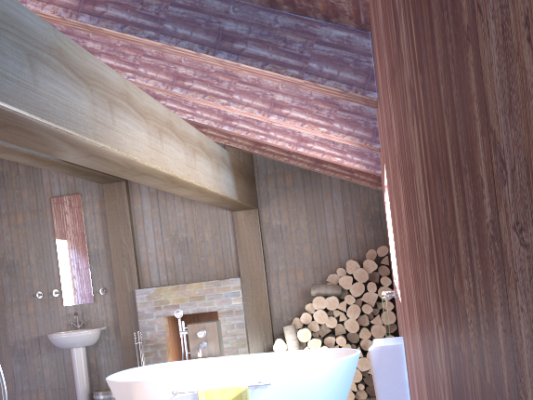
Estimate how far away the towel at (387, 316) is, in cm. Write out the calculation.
Edge pixels: (388, 290), (388, 336)
Physical span ≈ 32.3 cm
Span in the image = 336 - 290 = 46 px
Focal length ≈ 820 px
Distance = focal length × physical span / span in the image = 820 × 32.3 / 46 = 575.8 cm
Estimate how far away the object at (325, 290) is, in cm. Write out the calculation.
Edge pixels: (310, 290), (343, 291)
Physical span ≈ 32.6 cm
Span in the image = √((343 - 310)² + (291 - 290)²) = 33 px
Distance = focal length × physical span / span in the image = 820 × 32.6 / 33 = 810.1 cm
